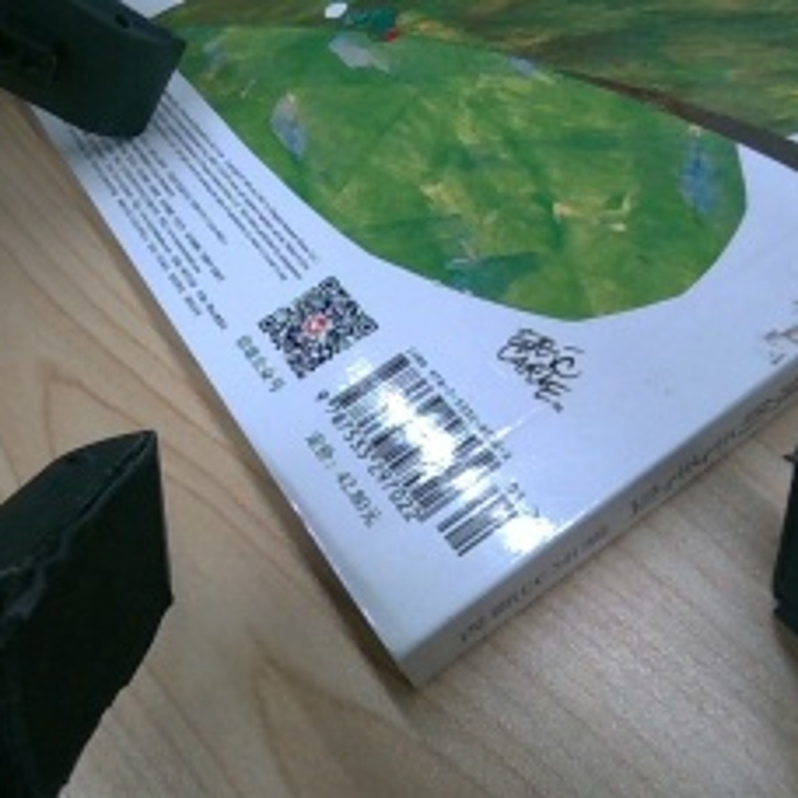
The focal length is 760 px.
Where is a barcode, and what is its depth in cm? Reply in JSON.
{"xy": [432, 456], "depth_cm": 10.2}
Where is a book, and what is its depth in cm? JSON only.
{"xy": [519, 229], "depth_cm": 11.8}
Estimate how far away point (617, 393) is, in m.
0.101
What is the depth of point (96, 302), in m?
0.148
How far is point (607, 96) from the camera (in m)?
0.130
